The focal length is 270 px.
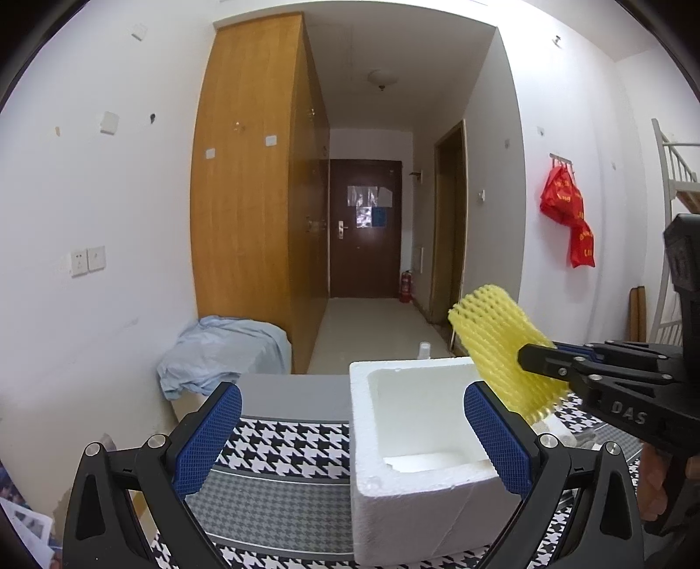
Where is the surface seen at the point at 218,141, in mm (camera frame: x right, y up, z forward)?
(-732, 898, 1150)

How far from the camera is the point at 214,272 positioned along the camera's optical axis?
1.366 meters

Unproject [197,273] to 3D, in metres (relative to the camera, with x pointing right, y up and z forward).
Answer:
(-0.887, 0.177, 1.364)

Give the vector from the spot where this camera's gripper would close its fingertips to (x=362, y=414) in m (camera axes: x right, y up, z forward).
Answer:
(0.009, -0.055, 0.077)

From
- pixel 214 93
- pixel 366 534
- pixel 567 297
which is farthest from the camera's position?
pixel 567 297

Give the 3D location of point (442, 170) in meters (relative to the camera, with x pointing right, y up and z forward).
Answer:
(0.946, 1.405, 2.456)

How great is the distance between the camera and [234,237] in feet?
4.306

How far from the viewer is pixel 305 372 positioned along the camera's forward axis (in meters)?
1.862

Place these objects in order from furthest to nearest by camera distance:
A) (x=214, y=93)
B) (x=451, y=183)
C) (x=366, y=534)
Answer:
1. (x=451, y=183)
2. (x=214, y=93)
3. (x=366, y=534)

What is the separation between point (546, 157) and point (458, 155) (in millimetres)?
1199

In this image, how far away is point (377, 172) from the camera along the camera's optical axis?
353.3 cm

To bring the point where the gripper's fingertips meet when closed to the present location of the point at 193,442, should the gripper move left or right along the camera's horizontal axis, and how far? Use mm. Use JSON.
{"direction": "left", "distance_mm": 51}

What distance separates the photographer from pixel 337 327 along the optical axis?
2.898 meters

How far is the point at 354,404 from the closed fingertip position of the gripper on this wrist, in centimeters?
10.3

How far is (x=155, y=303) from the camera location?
39.69 inches

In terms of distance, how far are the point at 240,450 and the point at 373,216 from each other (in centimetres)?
371.2

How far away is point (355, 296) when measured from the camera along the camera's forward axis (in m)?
4.021

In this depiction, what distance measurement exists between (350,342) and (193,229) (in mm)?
1703

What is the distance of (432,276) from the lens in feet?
9.383

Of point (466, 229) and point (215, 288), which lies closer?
point (215, 288)

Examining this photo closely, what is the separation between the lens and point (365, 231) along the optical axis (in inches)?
148.30

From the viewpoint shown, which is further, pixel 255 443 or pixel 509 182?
pixel 509 182

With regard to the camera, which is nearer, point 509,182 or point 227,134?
point 227,134

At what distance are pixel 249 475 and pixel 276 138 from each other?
142.2cm

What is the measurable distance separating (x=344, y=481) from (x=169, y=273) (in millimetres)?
1285

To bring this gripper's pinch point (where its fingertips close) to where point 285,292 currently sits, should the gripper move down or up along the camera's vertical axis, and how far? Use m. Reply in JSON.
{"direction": "up", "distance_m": 0.100}

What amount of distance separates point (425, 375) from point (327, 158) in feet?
11.634
